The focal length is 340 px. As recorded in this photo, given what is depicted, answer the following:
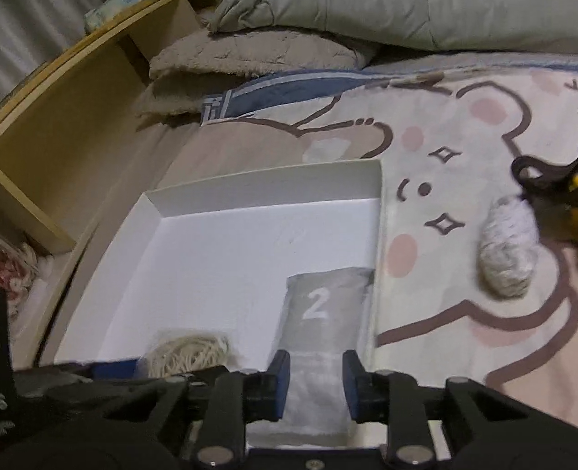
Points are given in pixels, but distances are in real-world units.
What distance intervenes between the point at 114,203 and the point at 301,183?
0.427m

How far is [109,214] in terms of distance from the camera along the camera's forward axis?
23.25 inches

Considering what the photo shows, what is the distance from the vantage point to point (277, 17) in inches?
21.10

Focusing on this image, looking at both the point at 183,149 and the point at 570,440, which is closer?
the point at 570,440

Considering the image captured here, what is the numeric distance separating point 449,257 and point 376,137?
0.205m

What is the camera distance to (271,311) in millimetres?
303

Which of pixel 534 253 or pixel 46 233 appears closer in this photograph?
pixel 534 253

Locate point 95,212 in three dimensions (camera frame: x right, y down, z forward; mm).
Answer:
(-375, -52, 584)

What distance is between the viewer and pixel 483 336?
8.23 inches

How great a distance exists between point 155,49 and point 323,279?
1.028 meters

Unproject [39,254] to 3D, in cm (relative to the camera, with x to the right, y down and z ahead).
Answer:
(-51.8, 2.2, 56.7)

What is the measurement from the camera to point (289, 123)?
503 millimetres

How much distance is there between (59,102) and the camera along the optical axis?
71.0 cm

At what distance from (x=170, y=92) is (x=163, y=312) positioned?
0.542 metres

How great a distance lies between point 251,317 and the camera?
1.002 ft

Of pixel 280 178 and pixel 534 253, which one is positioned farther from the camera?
pixel 280 178

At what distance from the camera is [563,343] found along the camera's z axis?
174mm
